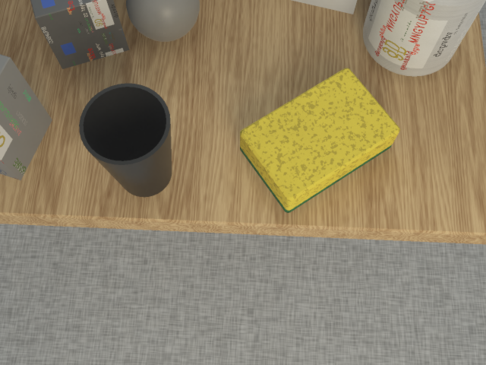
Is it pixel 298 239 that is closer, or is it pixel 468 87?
pixel 468 87

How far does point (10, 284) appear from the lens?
3.755 feet

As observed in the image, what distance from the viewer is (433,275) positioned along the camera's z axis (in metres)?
1.149

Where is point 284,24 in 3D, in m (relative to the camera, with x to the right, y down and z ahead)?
(0.040, -0.153, 0.557)

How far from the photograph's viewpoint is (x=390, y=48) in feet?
1.657

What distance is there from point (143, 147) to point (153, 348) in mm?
696

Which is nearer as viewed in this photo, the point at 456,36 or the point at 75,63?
the point at 456,36

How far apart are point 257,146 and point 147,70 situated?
14.3cm

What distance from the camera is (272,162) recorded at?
18.42 inches

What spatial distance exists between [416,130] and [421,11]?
0.363 ft

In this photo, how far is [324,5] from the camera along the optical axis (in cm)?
56.2

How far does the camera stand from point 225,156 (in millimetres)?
507

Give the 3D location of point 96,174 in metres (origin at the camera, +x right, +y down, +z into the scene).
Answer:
(-0.127, -0.007, 0.501)

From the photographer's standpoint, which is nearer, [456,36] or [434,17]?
[434,17]

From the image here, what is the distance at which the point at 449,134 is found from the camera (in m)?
0.514

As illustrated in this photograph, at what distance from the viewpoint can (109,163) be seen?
15.85 inches

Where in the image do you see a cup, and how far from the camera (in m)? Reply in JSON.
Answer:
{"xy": [130, 136], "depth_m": 0.482}

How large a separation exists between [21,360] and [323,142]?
0.869 m
